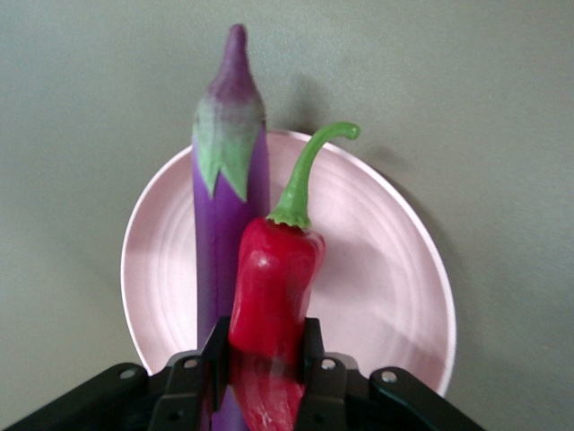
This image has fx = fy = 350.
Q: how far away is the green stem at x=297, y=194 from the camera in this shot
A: About 0.14 m.
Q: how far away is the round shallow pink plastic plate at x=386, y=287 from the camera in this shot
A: About 0.19 m.
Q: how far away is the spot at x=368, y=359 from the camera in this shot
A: About 0.19 m.
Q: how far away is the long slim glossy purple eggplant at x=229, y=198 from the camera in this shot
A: About 0.15 m.
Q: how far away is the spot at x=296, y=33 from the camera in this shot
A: About 0.19 m.
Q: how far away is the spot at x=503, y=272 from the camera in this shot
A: About 0.17 m.
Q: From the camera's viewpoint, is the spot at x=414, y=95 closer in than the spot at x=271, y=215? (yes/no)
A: no
